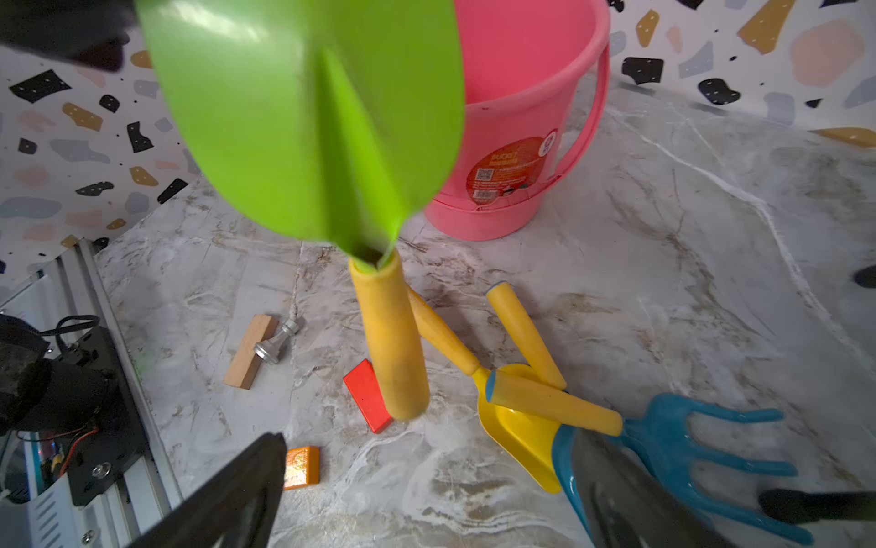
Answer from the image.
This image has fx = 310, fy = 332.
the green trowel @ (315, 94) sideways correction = left 2.4 cm
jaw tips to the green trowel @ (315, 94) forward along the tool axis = 0.8 cm
